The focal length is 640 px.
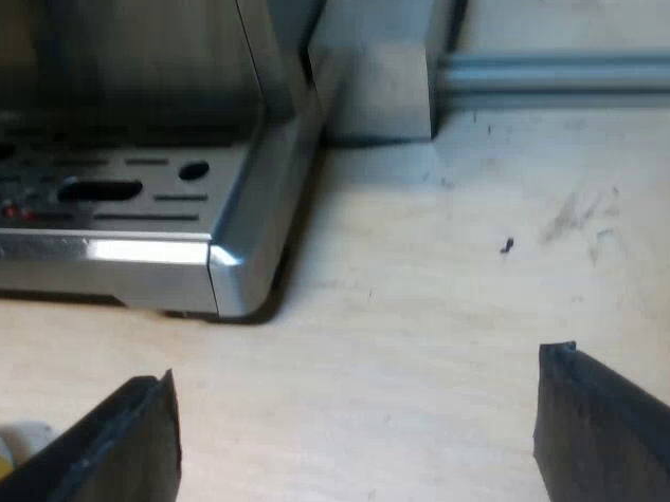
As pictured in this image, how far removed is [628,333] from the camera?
13.08 inches

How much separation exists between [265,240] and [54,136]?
0.610 feet

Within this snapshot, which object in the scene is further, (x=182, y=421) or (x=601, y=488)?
(x=182, y=421)

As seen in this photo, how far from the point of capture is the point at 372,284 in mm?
383

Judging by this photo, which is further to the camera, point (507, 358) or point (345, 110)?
point (345, 110)

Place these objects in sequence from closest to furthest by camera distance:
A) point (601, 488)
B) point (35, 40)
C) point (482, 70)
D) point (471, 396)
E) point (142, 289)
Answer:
point (601, 488)
point (471, 396)
point (142, 289)
point (35, 40)
point (482, 70)

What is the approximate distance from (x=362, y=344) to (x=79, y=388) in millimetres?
162

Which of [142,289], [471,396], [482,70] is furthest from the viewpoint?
[482,70]

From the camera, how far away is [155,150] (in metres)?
0.415

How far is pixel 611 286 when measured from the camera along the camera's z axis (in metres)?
0.353

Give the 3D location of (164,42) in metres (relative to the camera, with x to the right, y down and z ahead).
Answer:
(-0.103, -0.127, 0.399)

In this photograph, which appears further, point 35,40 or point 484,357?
point 35,40

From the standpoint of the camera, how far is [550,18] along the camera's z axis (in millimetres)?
535

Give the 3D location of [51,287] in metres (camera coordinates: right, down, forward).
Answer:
(-0.168, 0.022, 0.389)

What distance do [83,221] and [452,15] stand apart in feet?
1.103

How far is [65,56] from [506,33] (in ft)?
1.099

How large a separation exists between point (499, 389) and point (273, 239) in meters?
0.148

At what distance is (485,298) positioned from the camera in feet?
1.189

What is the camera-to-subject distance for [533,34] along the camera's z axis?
524mm

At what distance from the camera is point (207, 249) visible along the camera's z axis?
34.9 centimetres

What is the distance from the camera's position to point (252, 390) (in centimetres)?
34.8

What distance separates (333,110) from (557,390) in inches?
14.59

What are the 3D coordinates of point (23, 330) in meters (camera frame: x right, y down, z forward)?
(-0.192, 0.049, 0.406)
